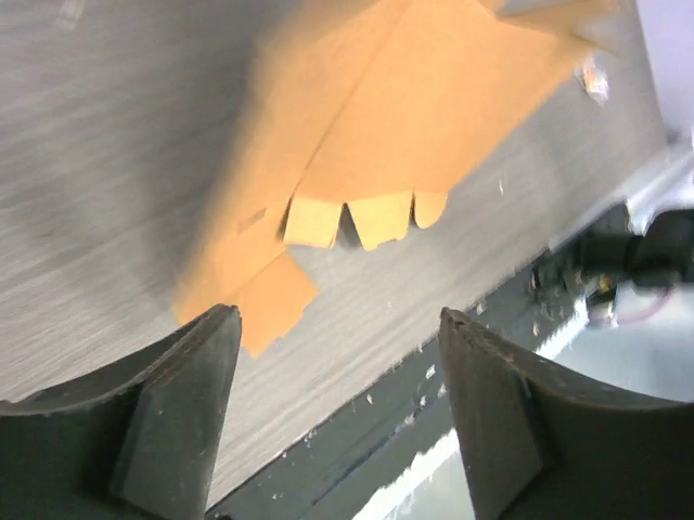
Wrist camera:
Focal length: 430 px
Along the camera's viewing axis, point [527, 387] is 8 centimetres out.
Of the pair point [614, 163] and point [405, 418], the one farther out is point [614, 163].
The depth at point [631, 124] is 60 centimetres.
